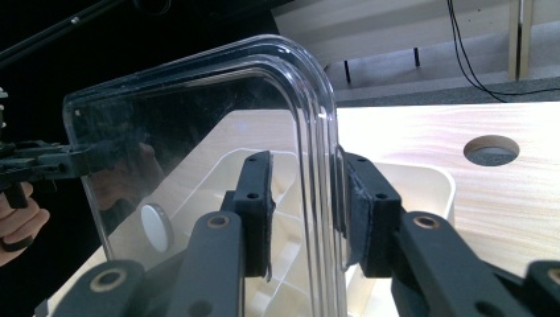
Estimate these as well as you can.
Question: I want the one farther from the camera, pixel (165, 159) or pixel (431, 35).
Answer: The farther one is pixel (431, 35).

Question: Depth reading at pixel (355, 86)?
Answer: The camera is 72.0 inches from pixel (355, 86).

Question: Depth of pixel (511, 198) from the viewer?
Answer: 10.6 inches or so.

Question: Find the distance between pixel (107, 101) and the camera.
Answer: Roughly 9.5 inches.

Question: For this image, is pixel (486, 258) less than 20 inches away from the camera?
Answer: yes

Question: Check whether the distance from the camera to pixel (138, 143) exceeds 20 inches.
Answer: no

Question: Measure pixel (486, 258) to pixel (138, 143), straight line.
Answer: Around 12.1 inches, point to point.

